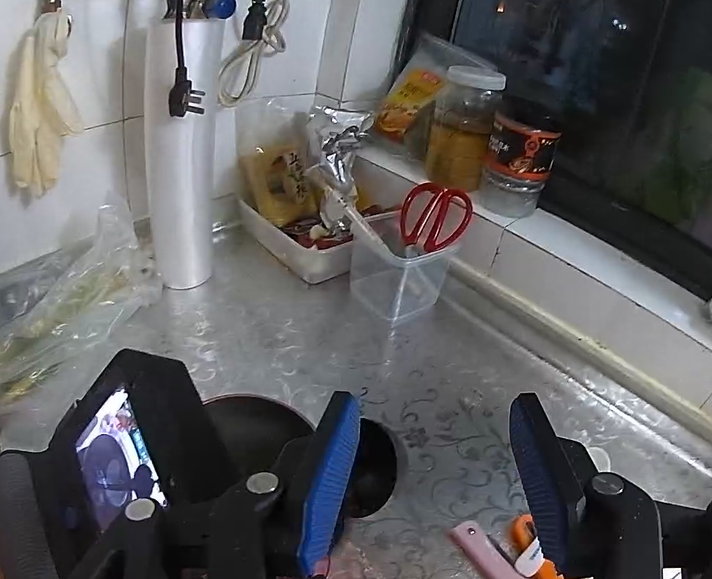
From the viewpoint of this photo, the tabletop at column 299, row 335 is forty-five centimetres away.
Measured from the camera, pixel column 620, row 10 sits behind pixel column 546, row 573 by twelve centimetres.
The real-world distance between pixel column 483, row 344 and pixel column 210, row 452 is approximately thirty-nine centimetres.
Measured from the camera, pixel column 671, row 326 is thirty-four centimetres away.
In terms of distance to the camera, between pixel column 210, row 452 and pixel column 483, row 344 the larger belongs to pixel column 483, row 344.
